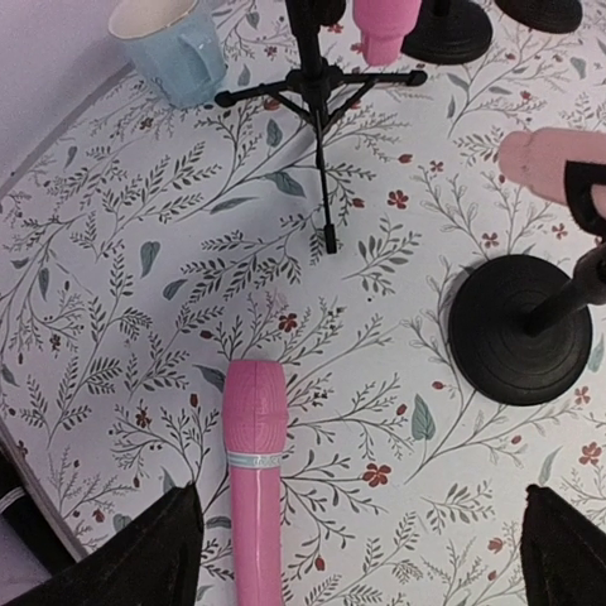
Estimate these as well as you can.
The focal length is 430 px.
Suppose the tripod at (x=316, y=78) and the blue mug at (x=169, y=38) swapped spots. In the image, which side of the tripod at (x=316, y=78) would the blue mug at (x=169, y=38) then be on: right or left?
right
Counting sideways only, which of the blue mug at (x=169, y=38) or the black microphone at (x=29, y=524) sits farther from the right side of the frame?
the black microphone
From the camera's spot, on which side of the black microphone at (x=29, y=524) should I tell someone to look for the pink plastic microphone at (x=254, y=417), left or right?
right
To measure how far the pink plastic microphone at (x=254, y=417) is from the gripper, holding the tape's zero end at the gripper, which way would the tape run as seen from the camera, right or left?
left
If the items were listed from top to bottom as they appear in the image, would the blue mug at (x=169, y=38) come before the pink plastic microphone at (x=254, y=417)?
yes
